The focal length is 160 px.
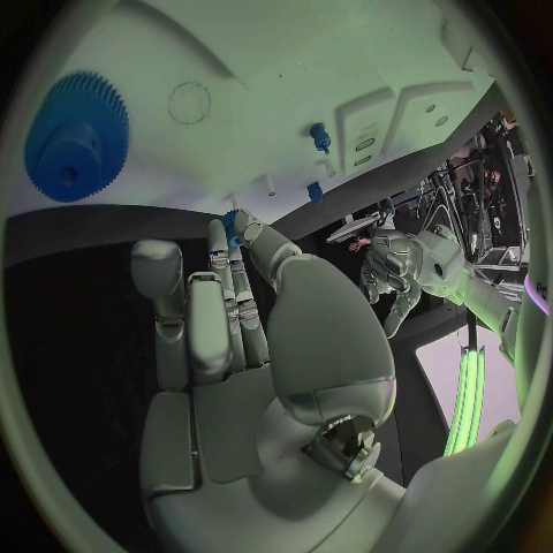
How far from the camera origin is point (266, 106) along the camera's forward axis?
7.7 centimetres

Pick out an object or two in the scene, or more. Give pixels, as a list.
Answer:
- blue gear [74, 131]

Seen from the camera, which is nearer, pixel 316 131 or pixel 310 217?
pixel 316 131

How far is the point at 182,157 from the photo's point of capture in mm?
86

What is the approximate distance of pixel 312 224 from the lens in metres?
0.502

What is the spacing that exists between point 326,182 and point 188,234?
229mm

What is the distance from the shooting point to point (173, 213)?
0.157 m

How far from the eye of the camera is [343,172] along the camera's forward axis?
0.638 ft

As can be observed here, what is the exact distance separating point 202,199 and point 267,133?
0.088 metres

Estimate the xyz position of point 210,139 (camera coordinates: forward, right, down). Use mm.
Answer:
(85, -42, -74)

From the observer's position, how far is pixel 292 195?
22.7 centimetres

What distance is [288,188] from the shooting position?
0.201 metres

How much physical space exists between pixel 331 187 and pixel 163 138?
0.255 m

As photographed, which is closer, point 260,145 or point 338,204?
point 260,145

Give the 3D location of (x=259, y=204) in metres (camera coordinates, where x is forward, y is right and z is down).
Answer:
(0.218, -0.019, -0.085)

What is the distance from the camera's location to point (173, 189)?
0.111 m

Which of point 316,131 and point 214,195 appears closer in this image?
point 316,131

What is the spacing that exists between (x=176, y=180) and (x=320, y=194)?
186 mm
